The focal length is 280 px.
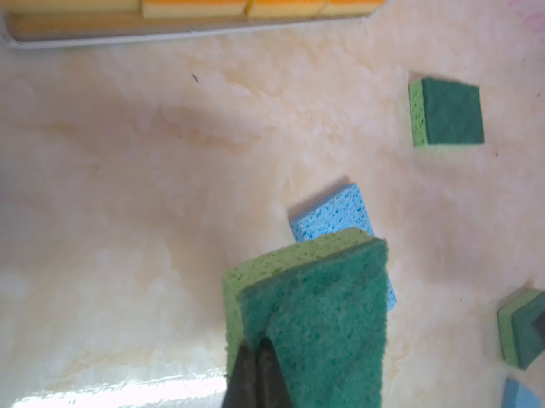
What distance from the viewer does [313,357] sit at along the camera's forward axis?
0.350 feet

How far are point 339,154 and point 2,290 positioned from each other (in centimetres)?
25.8

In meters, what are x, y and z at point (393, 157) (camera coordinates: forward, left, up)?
(0.306, -0.130, 0.047)

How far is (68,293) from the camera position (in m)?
0.153

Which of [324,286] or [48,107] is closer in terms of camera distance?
[324,286]

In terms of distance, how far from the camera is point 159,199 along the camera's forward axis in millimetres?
180

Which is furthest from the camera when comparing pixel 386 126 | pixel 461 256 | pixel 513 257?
pixel 513 257

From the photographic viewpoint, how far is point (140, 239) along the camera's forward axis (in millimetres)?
174

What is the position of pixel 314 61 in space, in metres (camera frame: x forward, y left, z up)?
(0.254, -0.038, 0.123)

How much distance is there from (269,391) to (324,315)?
0.042 meters

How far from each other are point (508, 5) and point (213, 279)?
619 millimetres

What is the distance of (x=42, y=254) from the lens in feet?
0.484

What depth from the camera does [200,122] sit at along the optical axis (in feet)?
0.647

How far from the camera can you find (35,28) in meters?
0.142

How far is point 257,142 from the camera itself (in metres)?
0.221

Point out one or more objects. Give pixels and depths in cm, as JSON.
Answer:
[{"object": "dark green sponge", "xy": [314, 326], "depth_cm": 10.4}]

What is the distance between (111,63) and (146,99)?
2.8 centimetres

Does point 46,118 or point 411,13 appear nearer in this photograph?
point 46,118
